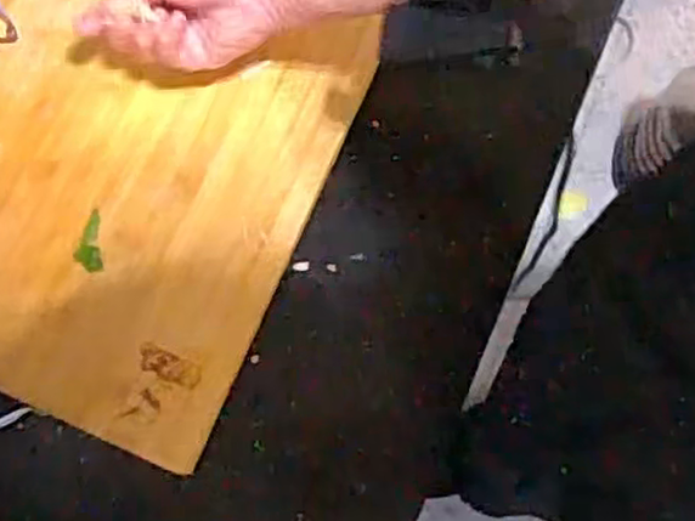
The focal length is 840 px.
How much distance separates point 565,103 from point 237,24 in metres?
0.23

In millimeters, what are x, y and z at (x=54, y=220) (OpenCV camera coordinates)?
(-191, -26, 537)

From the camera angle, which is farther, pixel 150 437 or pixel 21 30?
pixel 21 30

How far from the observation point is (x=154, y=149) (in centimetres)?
55.8

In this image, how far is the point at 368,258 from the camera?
56.3 cm

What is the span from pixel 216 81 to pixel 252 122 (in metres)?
0.04

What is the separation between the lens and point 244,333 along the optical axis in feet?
1.75

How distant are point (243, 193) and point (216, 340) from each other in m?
0.10

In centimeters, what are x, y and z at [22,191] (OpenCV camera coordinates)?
(-21.5, -4.6, 54.2)

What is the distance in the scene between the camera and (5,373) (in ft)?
1.66

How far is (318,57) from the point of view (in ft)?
1.92

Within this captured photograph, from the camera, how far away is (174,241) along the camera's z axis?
0.54 m

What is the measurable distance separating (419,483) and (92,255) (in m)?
0.25

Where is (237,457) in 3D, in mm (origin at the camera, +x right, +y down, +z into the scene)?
(-69, 122, 531)

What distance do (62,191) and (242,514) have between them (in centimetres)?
23.6

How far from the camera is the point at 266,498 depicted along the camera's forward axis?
0.53 meters

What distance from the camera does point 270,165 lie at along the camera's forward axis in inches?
22.09

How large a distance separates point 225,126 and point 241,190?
0.05m

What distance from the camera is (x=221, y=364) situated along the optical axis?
52.7cm
